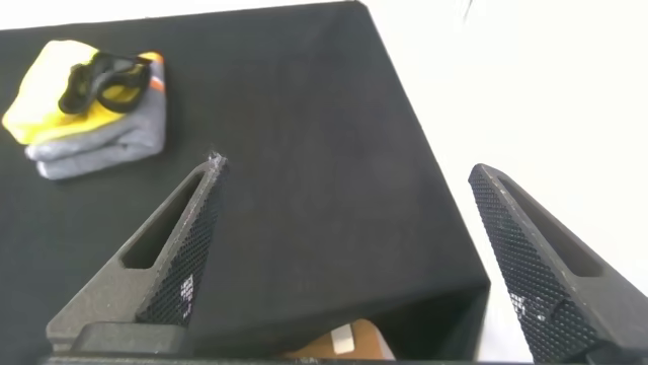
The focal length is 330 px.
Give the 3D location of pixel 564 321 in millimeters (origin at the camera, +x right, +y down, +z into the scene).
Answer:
(59, 33, 79)

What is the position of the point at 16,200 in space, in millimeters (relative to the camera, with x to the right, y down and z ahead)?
(-394, 18, 420)

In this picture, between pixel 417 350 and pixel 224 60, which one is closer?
pixel 417 350

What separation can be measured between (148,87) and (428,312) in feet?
1.59

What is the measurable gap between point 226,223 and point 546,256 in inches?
14.55

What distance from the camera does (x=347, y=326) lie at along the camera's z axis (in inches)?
14.42

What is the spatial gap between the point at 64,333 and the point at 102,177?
44.8 centimetres

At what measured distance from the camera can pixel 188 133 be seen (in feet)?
1.59

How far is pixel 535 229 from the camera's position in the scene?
3.73 inches

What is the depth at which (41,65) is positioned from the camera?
0.43 metres

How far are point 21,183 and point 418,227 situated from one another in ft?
1.72

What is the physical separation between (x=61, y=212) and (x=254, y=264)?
0.853ft

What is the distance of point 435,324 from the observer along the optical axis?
433 millimetres

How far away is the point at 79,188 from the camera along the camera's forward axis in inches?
16.98

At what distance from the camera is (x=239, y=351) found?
13.75 inches

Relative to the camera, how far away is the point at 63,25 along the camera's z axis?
0.61m

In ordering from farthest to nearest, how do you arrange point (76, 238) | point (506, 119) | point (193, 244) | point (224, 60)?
point (224, 60) → point (76, 238) → point (506, 119) → point (193, 244)

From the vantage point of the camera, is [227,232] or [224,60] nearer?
[227,232]

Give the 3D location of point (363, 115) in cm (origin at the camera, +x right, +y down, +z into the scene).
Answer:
(6.5, -11.0, 50.9)

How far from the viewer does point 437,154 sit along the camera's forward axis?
46.5 cm

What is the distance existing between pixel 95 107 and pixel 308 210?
29.2 centimetres

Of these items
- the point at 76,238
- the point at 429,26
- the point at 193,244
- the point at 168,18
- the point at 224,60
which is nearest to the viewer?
the point at 193,244

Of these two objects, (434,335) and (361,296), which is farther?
(434,335)
